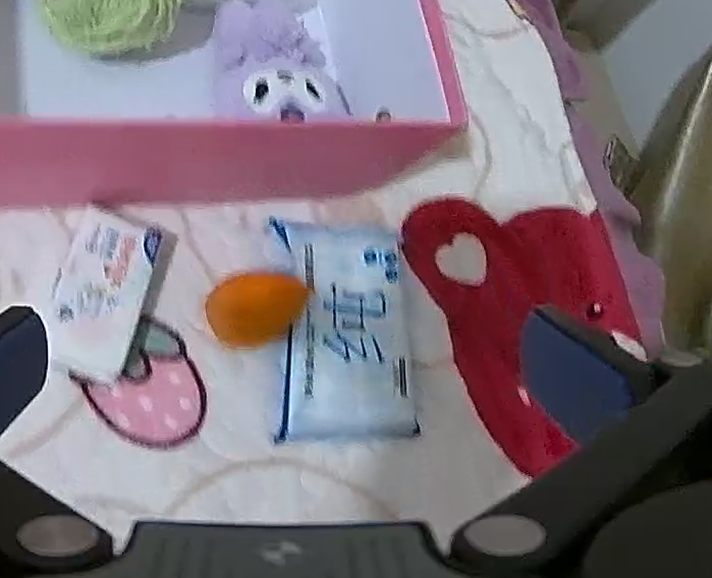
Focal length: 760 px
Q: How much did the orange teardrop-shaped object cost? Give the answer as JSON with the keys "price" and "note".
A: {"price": null, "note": "The photo can't show what it cost, so I can't tell."}
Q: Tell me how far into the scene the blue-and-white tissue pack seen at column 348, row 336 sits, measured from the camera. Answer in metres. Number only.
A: 0.424
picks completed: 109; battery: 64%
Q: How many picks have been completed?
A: 109 picks have been completed.
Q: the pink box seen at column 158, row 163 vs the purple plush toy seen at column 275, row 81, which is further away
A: purple plush toy
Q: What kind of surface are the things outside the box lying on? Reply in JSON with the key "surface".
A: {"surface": "a pale fabric cover with printed pictures"}
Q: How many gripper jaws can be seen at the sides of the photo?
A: Two gripper jaws can be seen.
